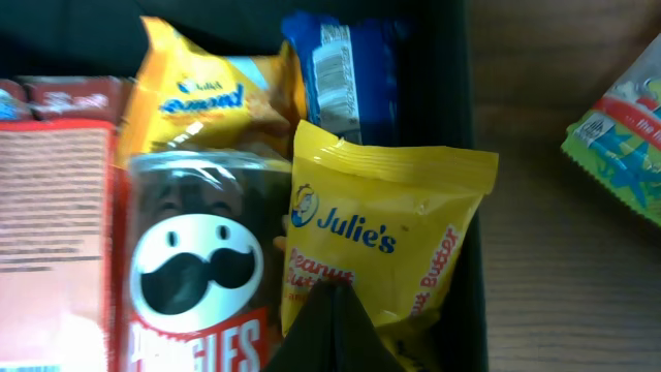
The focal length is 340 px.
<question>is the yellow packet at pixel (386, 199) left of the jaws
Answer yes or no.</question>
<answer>No.</answer>
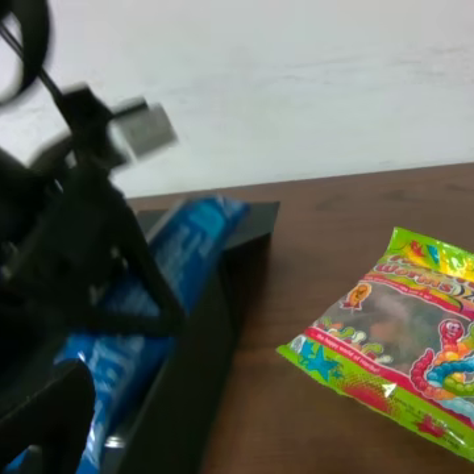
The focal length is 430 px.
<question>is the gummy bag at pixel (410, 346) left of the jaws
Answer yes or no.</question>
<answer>No.</answer>
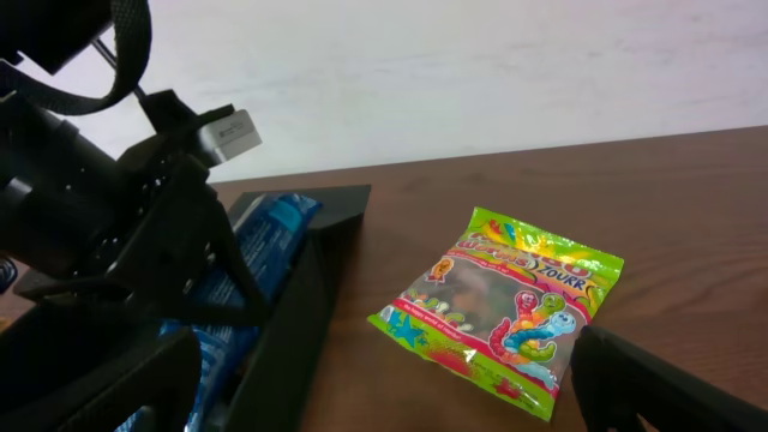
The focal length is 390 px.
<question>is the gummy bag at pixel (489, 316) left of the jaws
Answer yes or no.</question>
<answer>No.</answer>
